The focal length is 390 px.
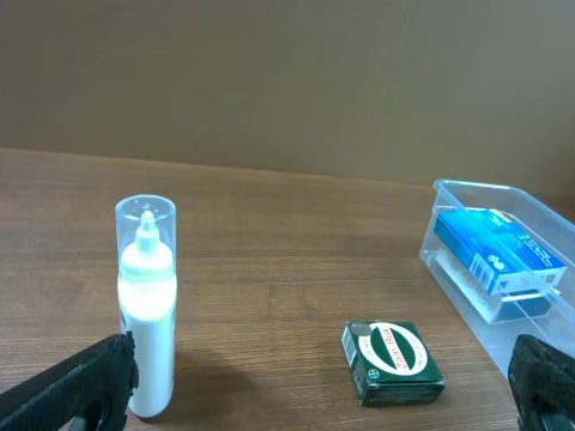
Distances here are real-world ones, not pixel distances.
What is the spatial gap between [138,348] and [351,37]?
1.582 ft

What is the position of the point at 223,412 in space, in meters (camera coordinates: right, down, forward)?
(-0.043, 0.133, 0.266)

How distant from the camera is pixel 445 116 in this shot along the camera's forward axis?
0.618 meters

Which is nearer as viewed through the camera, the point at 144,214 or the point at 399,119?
the point at 144,214

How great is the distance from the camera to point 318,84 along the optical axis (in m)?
0.568

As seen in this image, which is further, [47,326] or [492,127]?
[492,127]

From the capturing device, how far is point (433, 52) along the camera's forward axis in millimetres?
559

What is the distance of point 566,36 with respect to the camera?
1.859 feet

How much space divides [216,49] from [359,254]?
330 mm

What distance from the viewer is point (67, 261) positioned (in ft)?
1.247

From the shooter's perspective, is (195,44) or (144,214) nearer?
(144,214)

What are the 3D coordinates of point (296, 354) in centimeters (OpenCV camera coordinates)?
(0.8, 11.4, 31.7)

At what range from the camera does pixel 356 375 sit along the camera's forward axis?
0.295 metres

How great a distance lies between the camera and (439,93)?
0.597 m

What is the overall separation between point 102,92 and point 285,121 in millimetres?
249

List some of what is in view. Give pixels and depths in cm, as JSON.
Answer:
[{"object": "blue box", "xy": [498, 244], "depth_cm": 36.6}]

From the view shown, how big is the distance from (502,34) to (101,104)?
1.929 ft

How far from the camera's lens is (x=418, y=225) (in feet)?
1.793
